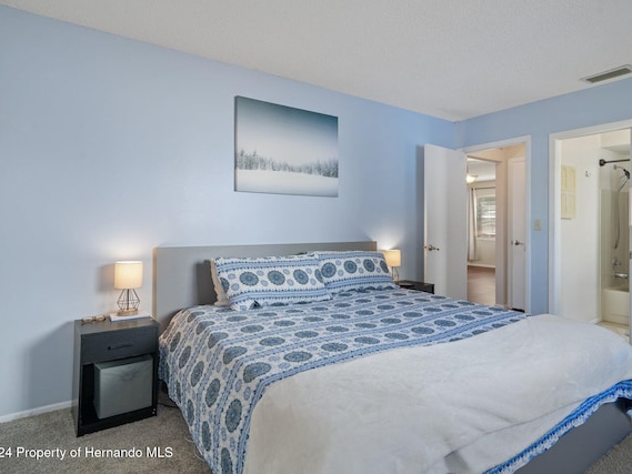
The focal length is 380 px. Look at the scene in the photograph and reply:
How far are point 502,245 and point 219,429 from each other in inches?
197

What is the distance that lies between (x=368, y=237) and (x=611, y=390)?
2.43 m

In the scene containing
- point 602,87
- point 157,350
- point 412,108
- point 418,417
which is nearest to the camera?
point 418,417

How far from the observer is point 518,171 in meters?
5.40

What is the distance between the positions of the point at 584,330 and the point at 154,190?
284 centimetres

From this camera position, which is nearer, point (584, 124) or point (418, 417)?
point (418, 417)

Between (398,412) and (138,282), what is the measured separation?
2.01m

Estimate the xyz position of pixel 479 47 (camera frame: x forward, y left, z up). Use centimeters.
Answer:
(276, -119, 138)

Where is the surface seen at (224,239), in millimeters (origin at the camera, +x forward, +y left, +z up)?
(3123, 731, -18)

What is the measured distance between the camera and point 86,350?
222 centimetres

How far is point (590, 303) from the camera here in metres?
4.48

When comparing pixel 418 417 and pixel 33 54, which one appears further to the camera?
pixel 33 54

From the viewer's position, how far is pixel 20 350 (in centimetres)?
242

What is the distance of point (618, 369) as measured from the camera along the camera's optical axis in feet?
6.01

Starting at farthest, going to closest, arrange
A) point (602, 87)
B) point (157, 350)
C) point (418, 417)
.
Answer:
point (602, 87) > point (157, 350) > point (418, 417)

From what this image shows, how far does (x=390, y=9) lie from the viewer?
7.57 ft

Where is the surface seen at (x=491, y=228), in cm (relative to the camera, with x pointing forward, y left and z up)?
(1049, -485, 25)

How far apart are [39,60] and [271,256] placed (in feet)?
6.58

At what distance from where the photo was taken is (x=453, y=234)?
4.47m

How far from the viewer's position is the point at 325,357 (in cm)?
161

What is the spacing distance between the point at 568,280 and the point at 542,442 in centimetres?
330

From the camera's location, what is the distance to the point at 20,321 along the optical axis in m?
2.42

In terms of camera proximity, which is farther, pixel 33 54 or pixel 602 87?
pixel 602 87
